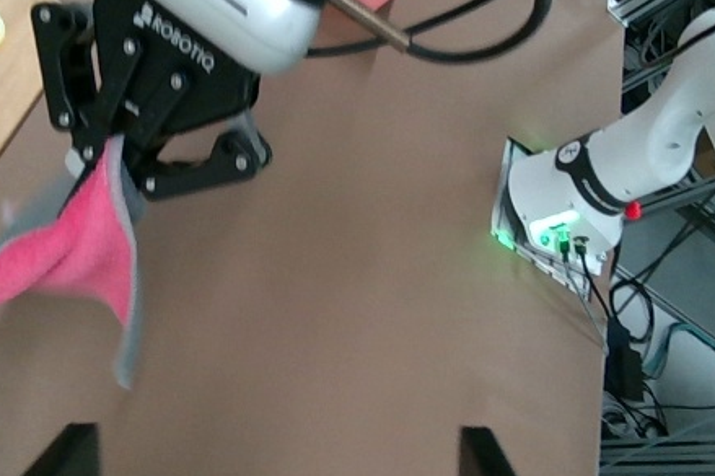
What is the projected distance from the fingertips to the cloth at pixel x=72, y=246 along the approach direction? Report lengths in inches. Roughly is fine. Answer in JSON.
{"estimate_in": 6}
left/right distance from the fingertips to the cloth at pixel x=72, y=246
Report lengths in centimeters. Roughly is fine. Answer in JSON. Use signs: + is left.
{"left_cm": 12}
